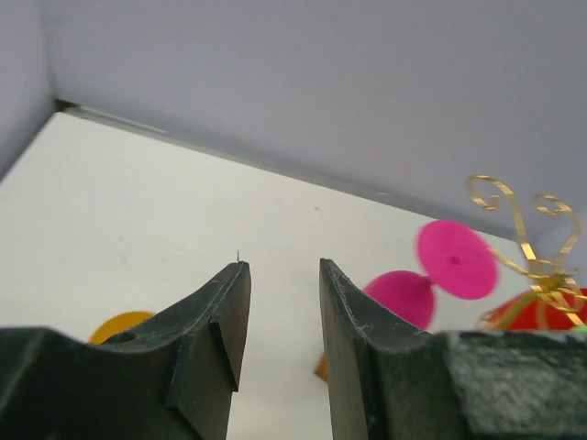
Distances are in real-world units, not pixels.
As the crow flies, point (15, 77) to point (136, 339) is 69.5 centimeters.
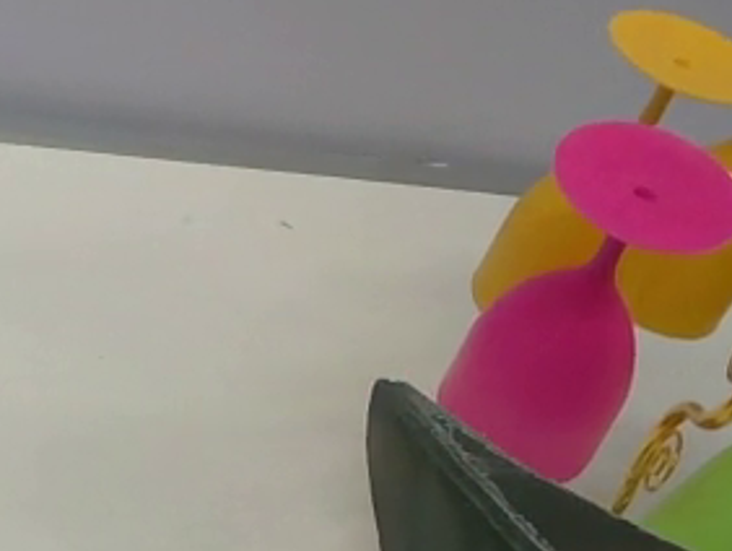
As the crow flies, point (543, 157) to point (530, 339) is 58.4 centimeters.
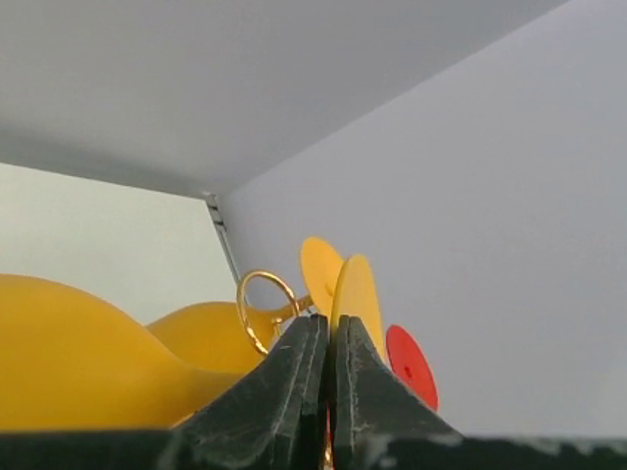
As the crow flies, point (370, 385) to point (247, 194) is 97.6 centimeters.
